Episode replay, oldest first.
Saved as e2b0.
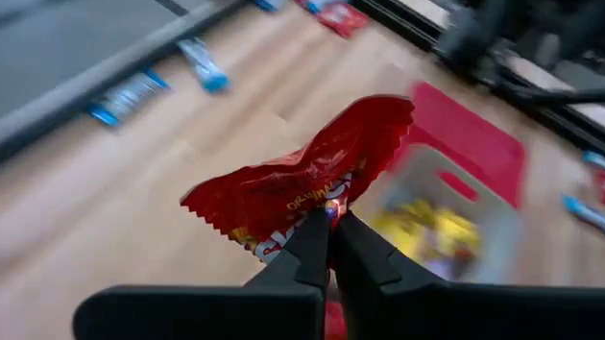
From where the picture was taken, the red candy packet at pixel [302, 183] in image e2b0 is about 10.9 centimetres away.
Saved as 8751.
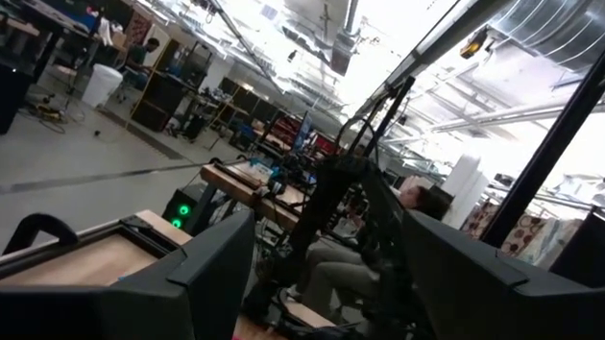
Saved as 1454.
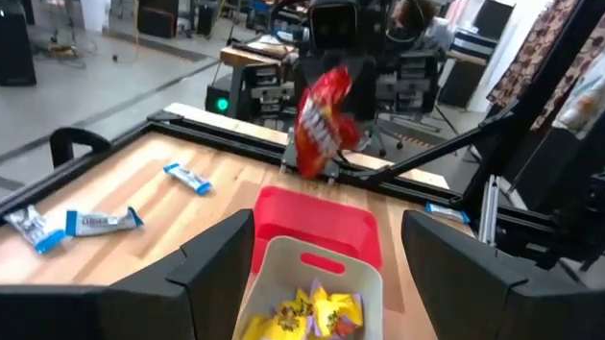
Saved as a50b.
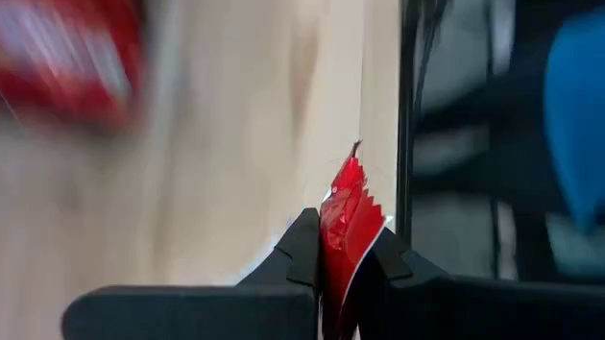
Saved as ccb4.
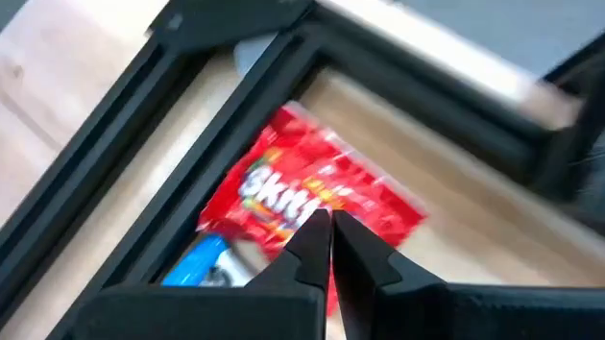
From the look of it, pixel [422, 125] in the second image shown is 494.6 centimetres from the camera.
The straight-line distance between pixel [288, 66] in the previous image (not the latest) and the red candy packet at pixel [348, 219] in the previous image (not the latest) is 22.9 centimetres.
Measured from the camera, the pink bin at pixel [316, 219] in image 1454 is 50.1 centimetres away.
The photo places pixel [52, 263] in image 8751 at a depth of 53.9 centimetres.
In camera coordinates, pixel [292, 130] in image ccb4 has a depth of 13.8 centimetres.
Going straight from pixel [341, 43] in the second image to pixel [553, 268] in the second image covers 364.5 centimetres.
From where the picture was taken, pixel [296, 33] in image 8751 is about 504.0 centimetres away.
